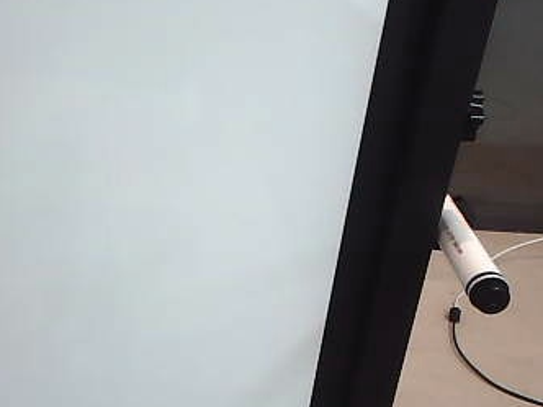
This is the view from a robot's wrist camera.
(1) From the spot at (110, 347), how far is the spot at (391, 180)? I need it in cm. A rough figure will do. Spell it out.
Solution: sixteen centimetres
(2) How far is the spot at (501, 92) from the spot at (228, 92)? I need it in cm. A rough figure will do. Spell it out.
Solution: two hundred nine centimetres
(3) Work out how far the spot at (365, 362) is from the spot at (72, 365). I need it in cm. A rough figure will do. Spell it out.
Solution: fourteen centimetres
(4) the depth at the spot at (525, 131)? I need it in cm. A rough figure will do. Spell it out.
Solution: two hundred thirty-three centimetres
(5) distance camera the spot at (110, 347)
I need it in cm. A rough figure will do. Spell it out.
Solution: thirty-six centimetres
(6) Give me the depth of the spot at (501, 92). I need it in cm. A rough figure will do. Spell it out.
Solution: two hundred twenty-five centimetres
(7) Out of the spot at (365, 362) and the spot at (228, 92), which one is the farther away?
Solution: the spot at (365, 362)
